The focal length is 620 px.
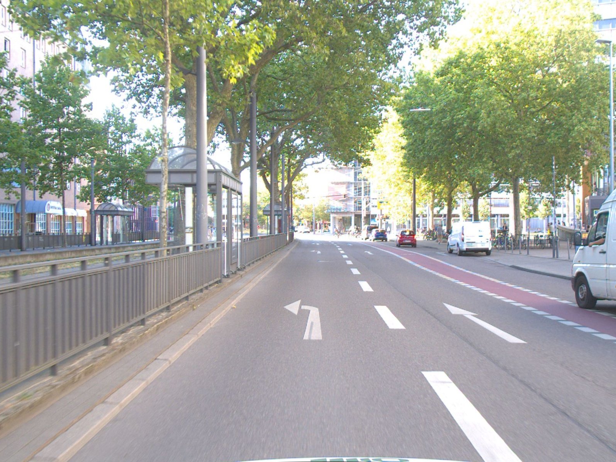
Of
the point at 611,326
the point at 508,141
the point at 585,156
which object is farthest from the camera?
the point at 585,156

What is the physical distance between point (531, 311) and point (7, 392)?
10243 mm

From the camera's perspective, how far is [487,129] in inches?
1683

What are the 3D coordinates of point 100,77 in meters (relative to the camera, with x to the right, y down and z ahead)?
(-4.33, -3.05, 13.08)

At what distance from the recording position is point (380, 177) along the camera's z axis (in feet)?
255

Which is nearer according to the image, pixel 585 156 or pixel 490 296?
pixel 490 296

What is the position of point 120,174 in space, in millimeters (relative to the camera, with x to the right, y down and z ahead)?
(-16631, -4821, 55787)

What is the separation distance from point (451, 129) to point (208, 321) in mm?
43235

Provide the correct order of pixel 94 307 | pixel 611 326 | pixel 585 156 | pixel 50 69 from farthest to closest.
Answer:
pixel 585 156 > pixel 50 69 > pixel 611 326 > pixel 94 307

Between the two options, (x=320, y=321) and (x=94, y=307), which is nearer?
(x=94, y=307)

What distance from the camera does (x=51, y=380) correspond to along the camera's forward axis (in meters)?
5.51

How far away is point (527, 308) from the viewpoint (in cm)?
1285

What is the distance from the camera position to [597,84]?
38.9 m

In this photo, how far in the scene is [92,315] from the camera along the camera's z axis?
20.6 feet

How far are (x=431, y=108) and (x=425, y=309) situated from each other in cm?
3264

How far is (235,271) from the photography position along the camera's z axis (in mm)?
17440

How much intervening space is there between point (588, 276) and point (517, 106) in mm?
34906

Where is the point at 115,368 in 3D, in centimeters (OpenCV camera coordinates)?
(-200, 137, 655)

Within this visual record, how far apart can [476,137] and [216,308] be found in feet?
139

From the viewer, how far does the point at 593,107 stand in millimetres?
38339

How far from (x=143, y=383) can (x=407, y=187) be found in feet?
246

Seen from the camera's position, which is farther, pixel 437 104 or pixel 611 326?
pixel 437 104

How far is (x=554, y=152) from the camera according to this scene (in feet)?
151
